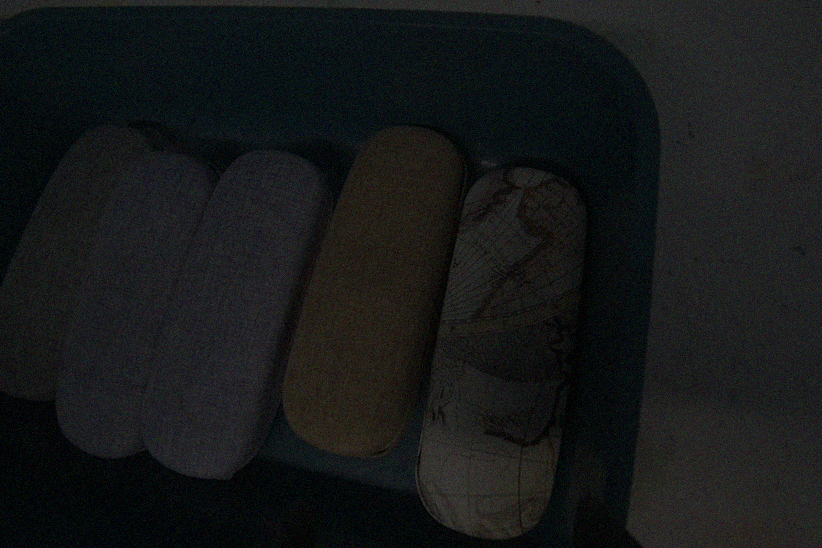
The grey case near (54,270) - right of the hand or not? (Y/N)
N

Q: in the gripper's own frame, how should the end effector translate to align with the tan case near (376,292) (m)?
left: 0.027 m, then up: 0.013 m

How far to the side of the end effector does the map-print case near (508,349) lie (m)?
right: 0.032 m

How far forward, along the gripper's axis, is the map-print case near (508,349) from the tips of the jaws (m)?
around 0.074 m

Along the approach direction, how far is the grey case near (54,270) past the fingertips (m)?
around 0.132 m

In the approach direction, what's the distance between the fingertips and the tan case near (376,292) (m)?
around 0.093 m

